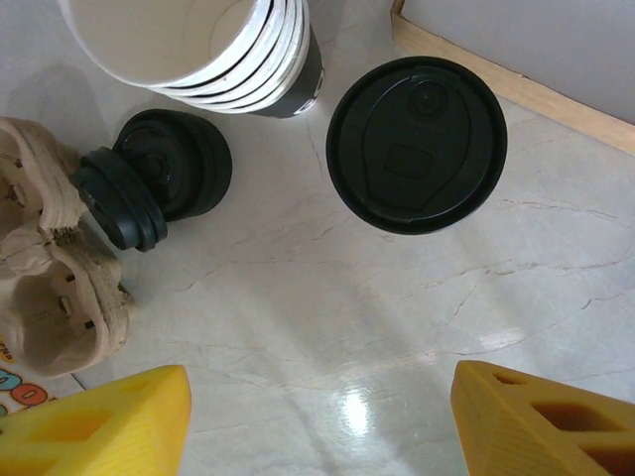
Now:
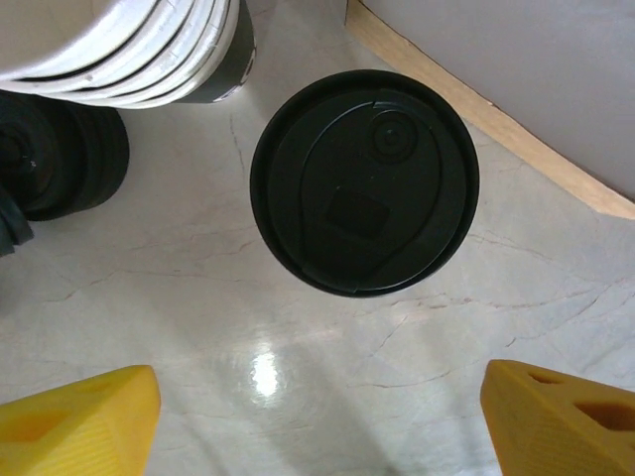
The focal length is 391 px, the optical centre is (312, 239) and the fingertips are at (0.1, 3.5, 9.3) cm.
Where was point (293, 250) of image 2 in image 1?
[361, 194]
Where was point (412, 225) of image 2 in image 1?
[451, 166]
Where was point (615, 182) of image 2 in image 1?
out of view
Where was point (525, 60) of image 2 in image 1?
[553, 38]
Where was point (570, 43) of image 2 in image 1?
[592, 16]
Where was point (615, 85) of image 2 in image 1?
out of view
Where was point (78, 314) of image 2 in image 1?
[197, 301]
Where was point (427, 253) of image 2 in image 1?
[466, 187]
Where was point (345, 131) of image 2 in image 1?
[392, 102]
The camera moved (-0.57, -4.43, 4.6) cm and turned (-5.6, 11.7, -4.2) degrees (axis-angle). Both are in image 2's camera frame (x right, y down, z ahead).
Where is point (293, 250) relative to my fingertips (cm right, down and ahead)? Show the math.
Same point in image 1: (361, 194)
Lens distortion: small
With the camera's turn undone = (361, 194) rotated by (5.6, -11.7, 4.2) degrees = (286, 156)
Parallax in y = 156 − 250 = -94 px
Pixels from centre = 156 − 239 = -83 px
Depth = (focal length × move down − pixels from centre × move ahead) / parallax = (391 × (-4.43) − (-83) × 4.6) / (-94) = (-1732.13 − (-381.8)) / (-94) = -1350.33 / (-94) = 14.4 cm
Right of the camera = (x − centre x) × depth / focal length = (293 − 312) × 14.4 / 391 = -0.7 cm
Down from the camera = (y − centre y) × depth / focal length = (250 − 239) × 14.4 / 391 = 0.4 cm
From the fingertips = (right, down, depth) − fingertips = (-0.7, 0.4, 14.4) − (0.1, 3.5, 9.3) = (-0.8, -3.1, 5.1) cm
Between the fingers? no
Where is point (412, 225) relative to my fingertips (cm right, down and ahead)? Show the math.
Same point in image 1: (451, 166)
Lens distortion: small
With the camera's turn undone = (451, 166) rotated by (5.6, -11.7, 4.2) degrees = (374, 138)
Parallax in y = 138 − 225 = -87 px
Pixels from centre = 138 − 239 = -101 px
Depth = (focal length × move down − pixels from centre × move ahead) / parallax = (391 × (-4.43) − (-101) × 4.6) / (-87) = (-1732.13 − (-464.6)) / (-87) = -1267.53 / (-87) = 14.6 cm
Right of the camera = (x − centre x) × depth / focal length = (412 − 312) × 14.6 / 391 = 3.7 cm
Down from the camera = (y − centre y) × depth / focal length = (225 − 239) × 14.6 / 391 = -0.5 cm
From the fingertips = (right, down, depth) − fingertips = (3.7, -0.5, 14.6) − (0.1, 3.5, 9.3) = (3.6, -4.0, 5.3) cm
Between the fingers? no
